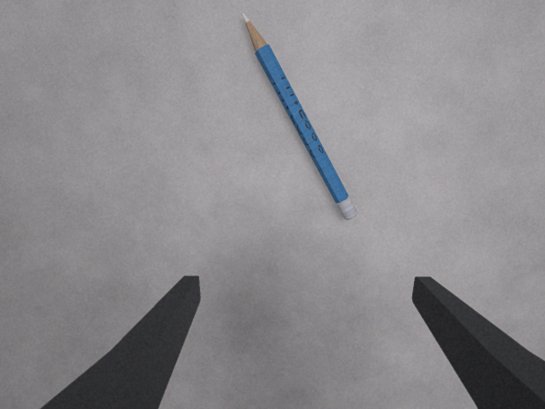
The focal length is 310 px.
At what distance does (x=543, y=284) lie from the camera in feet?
0.76

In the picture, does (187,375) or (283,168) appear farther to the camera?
(187,375)

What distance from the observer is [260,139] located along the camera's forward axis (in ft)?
0.70

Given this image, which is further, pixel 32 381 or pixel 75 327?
pixel 32 381

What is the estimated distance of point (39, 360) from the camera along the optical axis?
0.28m

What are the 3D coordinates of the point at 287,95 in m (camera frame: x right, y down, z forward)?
(0.010, -0.069, 0.196)

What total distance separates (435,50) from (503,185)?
4.16 inches

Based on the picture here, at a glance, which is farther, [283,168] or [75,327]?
[75,327]

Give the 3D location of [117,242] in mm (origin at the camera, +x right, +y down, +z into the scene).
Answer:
(-119, 29, 245)

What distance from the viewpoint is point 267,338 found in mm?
262

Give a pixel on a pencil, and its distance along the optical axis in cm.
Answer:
[301,121], 20.0 cm

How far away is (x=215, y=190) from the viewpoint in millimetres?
227

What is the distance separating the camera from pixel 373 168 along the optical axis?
8.45 inches

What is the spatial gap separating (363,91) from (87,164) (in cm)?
20.0

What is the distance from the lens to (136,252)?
0.25 metres

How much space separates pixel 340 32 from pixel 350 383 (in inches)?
10.96

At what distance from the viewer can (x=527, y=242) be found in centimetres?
22.2

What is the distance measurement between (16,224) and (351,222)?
256mm
